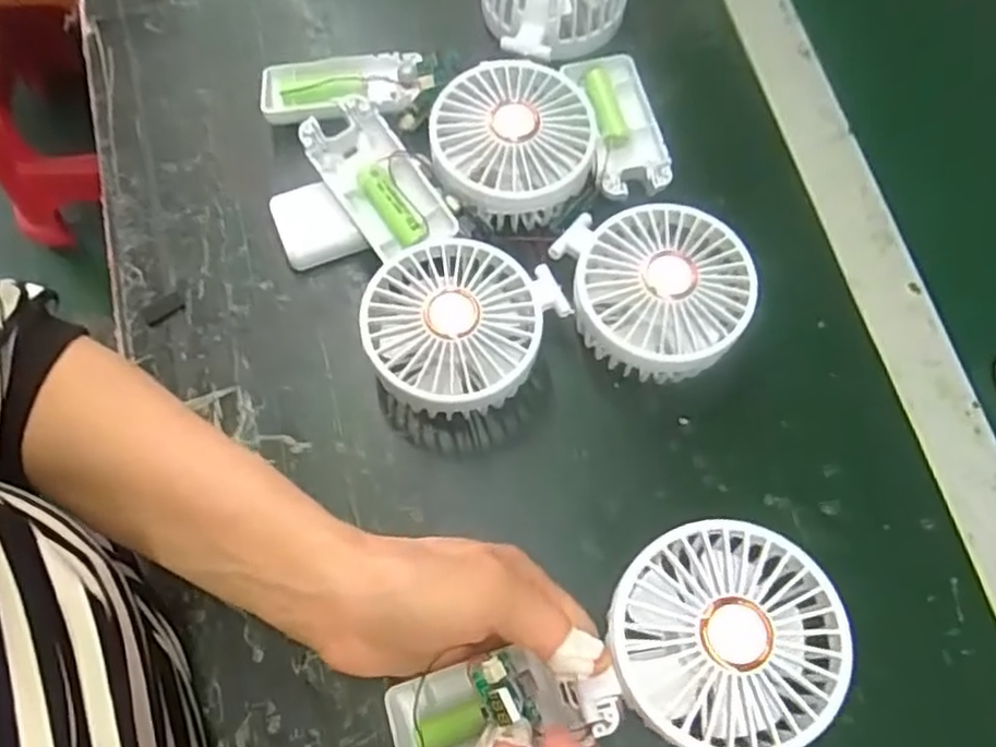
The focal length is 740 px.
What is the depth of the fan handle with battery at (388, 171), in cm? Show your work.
Edges: (350, 100), (452, 237)
Real size ≈ 9.0 cm
Apparent size = √((452 − 350)² + (237 − 100)²) = 171 px
Distance = focal length × real size / apparent size = 740 × 9.0 / 171 = 38.9 cm
